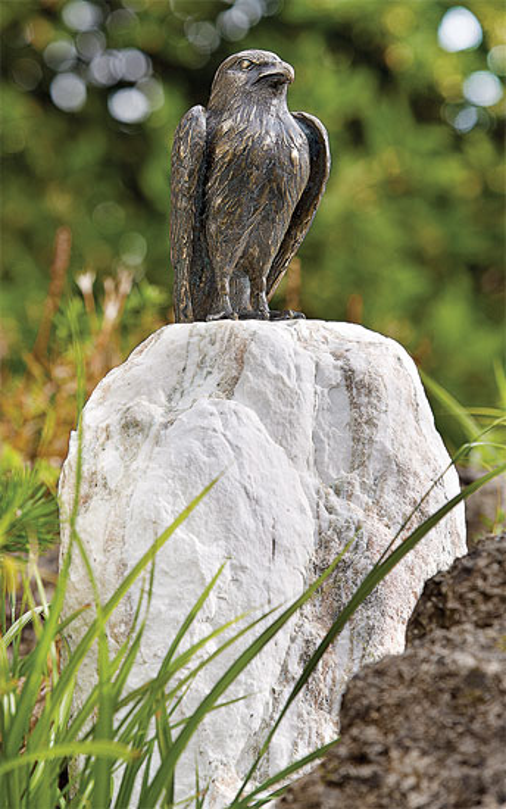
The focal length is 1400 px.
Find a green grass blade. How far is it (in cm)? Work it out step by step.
Pixel: (108, 605)
Opposite edges: (16, 740), (216, 478)
Span in the image = sqrt((216 - 16)^2 + (740 - 478)^2) = 330 px
Real span: about 22.2 cm
Depth = focal length * real span / span in the image = 1400 * 22.2 / 330 = 94.2 cm
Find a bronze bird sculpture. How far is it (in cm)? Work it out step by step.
Pixel: (241, 191)
Opposite edges: (218, 318), (265, 50)
Span in the image = sqrt((265 - 218)^2 + (318 - 50)^2) = 272 px
Real span: about 26.3 cm
Depth = focal length * real span / span in the image = 1400 * 26.3 / 272 = 135.4 cm
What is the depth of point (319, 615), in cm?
118.8
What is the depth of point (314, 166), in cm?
140.2
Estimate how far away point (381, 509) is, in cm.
122.5
